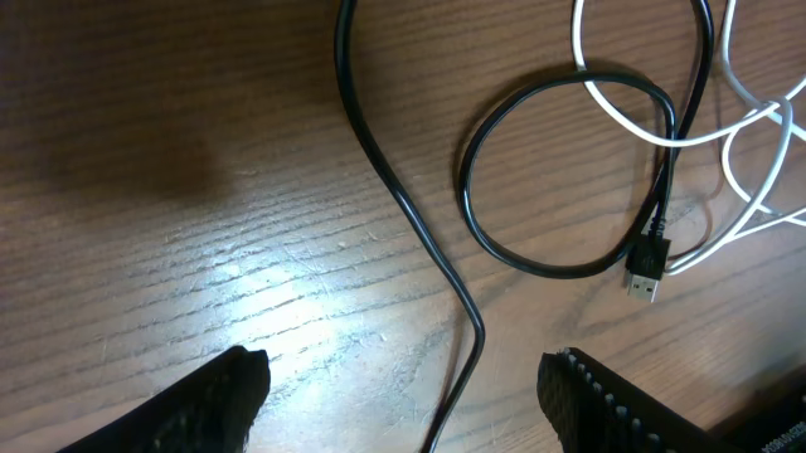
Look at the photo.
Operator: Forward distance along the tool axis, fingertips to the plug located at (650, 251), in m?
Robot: About 0.112m.
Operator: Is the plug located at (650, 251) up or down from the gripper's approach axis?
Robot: Go down.
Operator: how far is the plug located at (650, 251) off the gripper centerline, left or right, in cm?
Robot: 12.6cm to the right, roughly.
